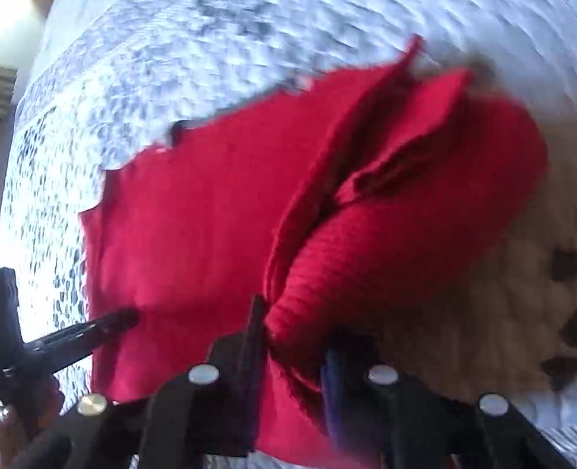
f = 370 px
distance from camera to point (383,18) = 24.6 cm.
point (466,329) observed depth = 18.7 cm.
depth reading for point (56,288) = 49.2 cm.
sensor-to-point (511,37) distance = 18.0 cm.
